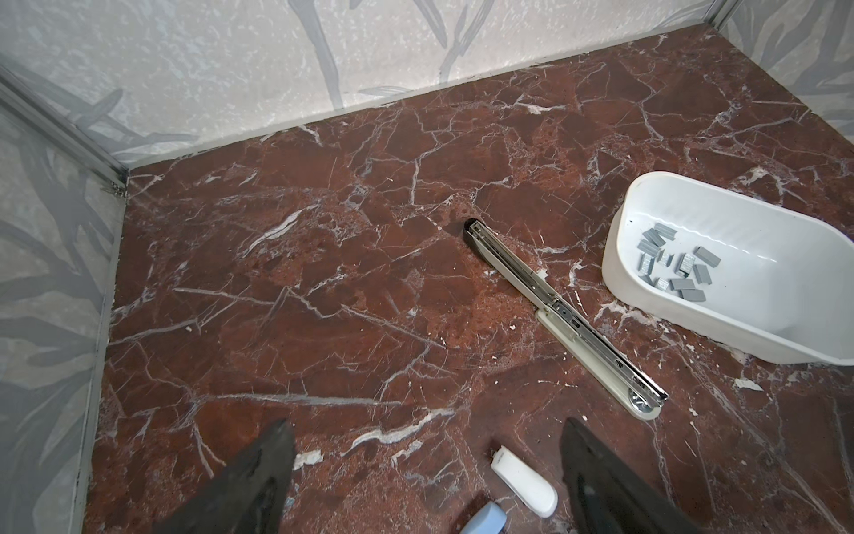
> Suppose the photo fades out column by column, beginning on the left. Is the long opened stapler at (x=570, y=318) gone before the middle of the picture?
No
> Which way should the camera pan to push the smooth white rounded plastic tub at (x=739, y=335) out of the frame as quickly as possible: right or left?
Left
> Which way should the camera pan to bring the smooth white rounded plastic tub at (x=739, y=335) to the centre of the view, right or left?
Right
> For someone standing in front of the camera and facing it, is the long opened stapler at (x=570, y=318) to their right or left?
Left
